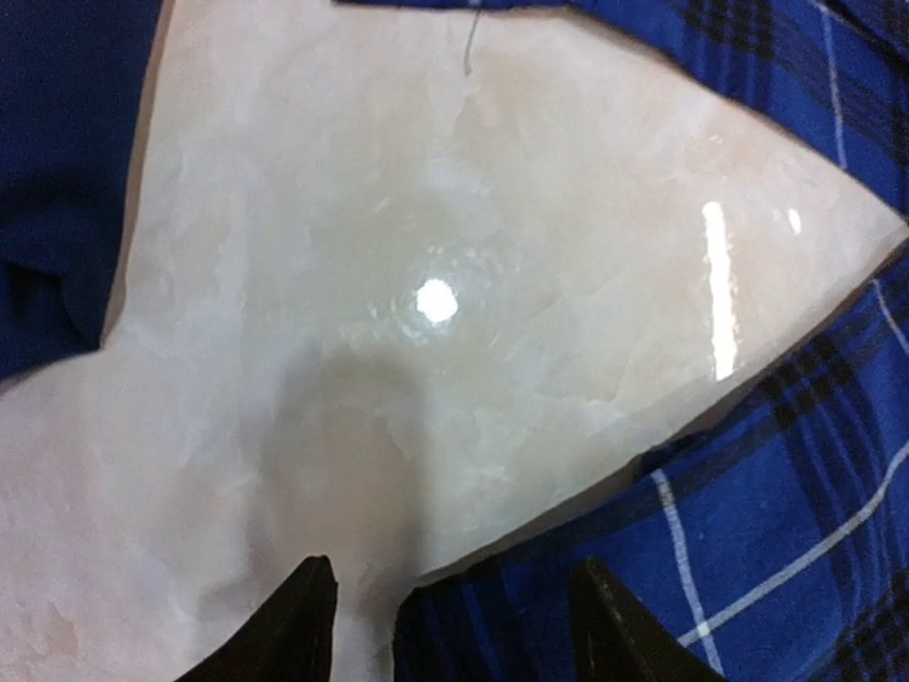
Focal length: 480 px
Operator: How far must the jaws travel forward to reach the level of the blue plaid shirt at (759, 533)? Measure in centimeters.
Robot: 0.9
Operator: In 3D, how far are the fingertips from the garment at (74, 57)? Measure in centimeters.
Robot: 15.0
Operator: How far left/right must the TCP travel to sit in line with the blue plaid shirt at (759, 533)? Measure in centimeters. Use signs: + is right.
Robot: 8.1
